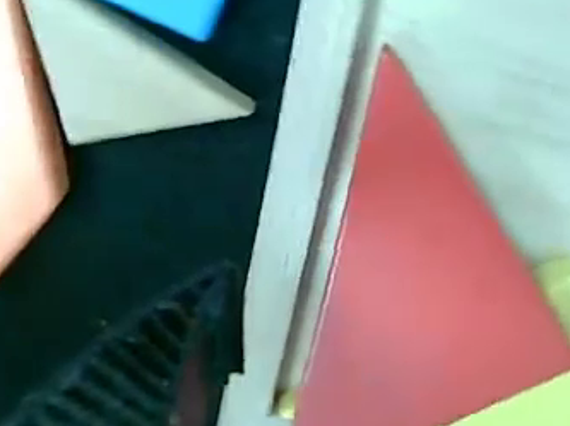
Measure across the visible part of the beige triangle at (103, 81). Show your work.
Actual span: about 2.6 cm
Endpoints: (66, 139), (140, 26)
Span in the image = sqrt((140 - 66)^2 + (139 - 26)^2) = 135 px
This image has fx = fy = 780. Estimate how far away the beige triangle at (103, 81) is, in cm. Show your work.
Distance from the camera = focal length * actual span / span in the image = 780 * 2.6 / 135 = 15.0 cm
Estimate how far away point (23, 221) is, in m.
0.158
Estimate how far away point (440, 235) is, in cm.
15.4
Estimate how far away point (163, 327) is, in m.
0.112
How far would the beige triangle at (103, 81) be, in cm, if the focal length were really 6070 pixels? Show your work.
Distance from the camera = focal length * actual span / span in the image = 6070 * 2.6 / 135 = 116.9 cm
